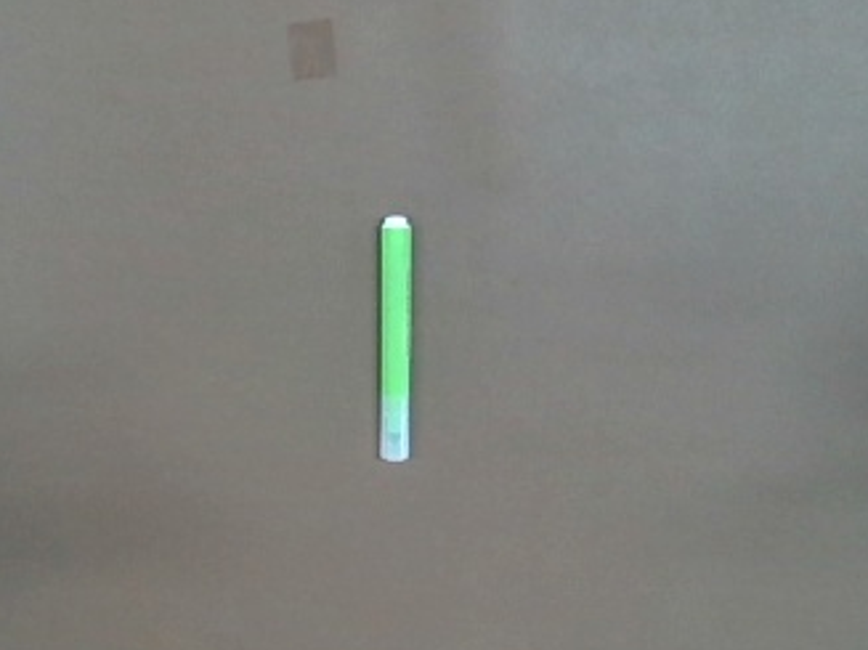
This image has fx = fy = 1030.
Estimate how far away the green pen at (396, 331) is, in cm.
56.1
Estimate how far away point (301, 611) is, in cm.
58.0
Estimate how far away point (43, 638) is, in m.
0.581
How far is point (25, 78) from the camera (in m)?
0.540
